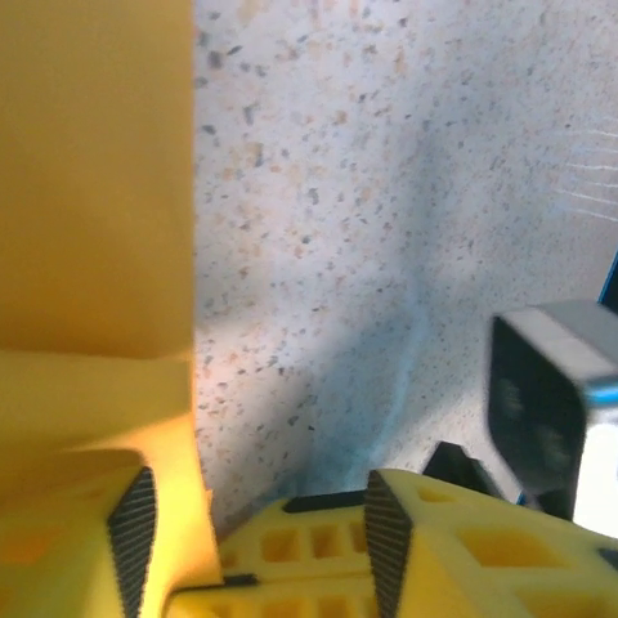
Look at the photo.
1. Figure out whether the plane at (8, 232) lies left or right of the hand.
Left.
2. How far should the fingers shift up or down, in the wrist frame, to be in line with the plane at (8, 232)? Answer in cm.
Up 5.1 centimeters.
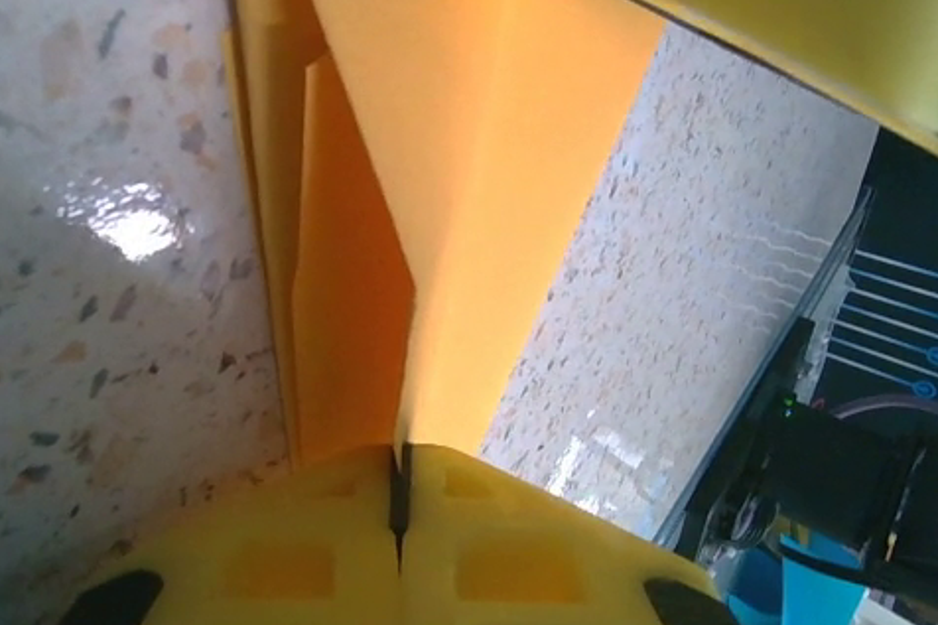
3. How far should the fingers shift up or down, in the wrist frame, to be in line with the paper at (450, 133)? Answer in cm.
Up 4.0 centimeters.
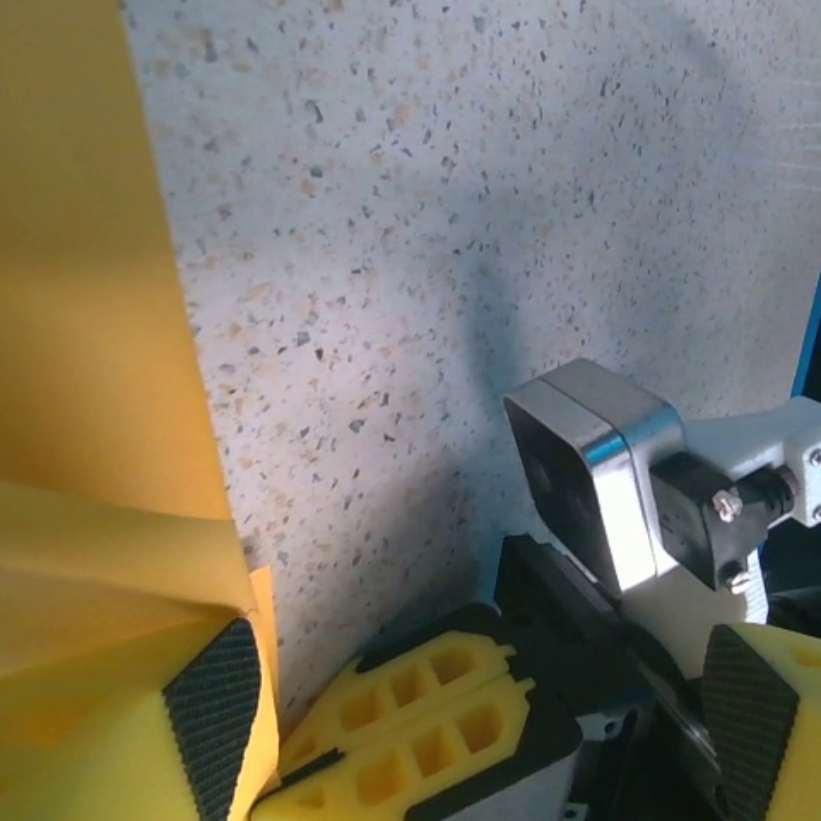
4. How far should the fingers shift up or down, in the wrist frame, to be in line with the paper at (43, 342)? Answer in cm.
Up 4.0 centimeters.
